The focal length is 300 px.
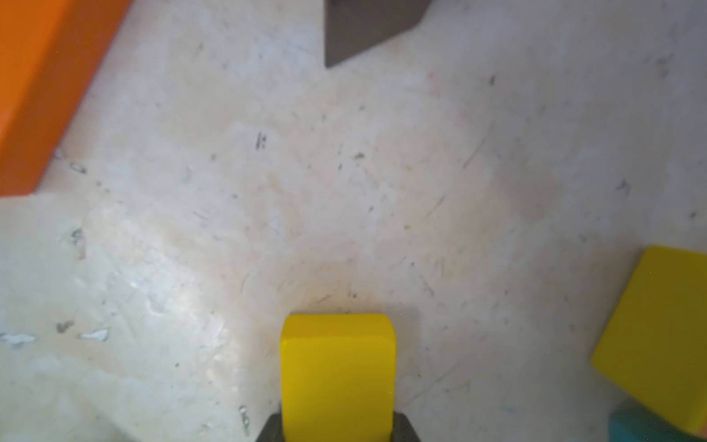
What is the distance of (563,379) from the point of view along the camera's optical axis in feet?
0.319

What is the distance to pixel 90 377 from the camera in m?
0.083

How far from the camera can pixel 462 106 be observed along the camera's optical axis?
0.084 meters

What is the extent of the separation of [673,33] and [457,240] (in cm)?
7.3

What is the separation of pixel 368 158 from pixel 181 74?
50mm

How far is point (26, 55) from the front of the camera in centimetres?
6.1

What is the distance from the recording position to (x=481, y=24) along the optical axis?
0.081 metres

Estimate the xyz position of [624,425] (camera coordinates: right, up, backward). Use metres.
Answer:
(0.087, -0.062, -0.096)

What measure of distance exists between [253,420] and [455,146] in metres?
0.098

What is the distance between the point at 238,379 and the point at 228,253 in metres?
0.037

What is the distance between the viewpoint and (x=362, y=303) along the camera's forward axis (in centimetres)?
8.8

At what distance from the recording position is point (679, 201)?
0.304 feet

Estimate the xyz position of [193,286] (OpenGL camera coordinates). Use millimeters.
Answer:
(-46, -18, -83)

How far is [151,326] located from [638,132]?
14.7 cm

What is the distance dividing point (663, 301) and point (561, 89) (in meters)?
0.059

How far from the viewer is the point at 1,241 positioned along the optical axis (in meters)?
0.076

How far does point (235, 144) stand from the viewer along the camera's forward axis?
7.9cm

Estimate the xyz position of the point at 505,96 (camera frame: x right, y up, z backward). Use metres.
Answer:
(0.040, 0.030, -0.084)
